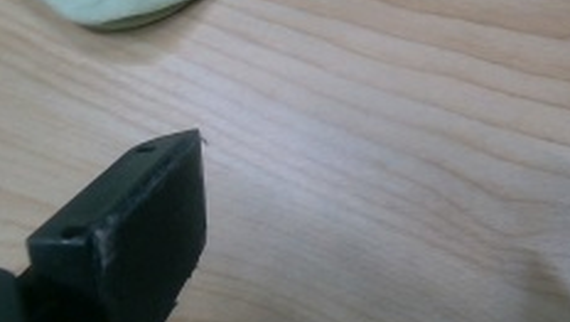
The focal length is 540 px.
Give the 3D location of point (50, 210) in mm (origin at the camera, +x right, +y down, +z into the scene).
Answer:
(-56, 12, 138)

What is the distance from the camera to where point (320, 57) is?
15.1 cm

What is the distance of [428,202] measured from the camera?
124 mm

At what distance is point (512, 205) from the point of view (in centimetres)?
12.0

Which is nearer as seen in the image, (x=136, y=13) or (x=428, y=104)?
(x=428, y=104)

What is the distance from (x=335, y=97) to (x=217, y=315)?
0.206 ft

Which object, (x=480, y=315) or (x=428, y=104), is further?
(x=428, y=104)

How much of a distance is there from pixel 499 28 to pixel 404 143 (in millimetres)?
49

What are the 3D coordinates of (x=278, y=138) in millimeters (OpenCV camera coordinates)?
(-1, -6, 140)

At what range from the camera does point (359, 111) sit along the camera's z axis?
14.0cm

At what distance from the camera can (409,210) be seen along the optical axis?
0.124 metres

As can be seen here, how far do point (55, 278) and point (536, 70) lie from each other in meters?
0.125

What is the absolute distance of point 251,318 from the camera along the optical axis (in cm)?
11.7

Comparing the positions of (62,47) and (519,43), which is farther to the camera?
(62,47)

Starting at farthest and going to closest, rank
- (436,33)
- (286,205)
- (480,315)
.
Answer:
(436,33) > (286,205) > (480,315)

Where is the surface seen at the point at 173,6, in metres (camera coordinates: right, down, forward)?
(-0.033, -0.047, 0.166)

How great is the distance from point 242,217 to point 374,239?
3.2 cm

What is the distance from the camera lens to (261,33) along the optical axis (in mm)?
159

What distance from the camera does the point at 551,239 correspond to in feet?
0.377

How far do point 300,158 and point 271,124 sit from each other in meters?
0.014

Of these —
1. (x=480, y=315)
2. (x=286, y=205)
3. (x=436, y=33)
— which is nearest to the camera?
(x=480, y=315)

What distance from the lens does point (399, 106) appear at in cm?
13.9

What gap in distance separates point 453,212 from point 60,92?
113 millimetres
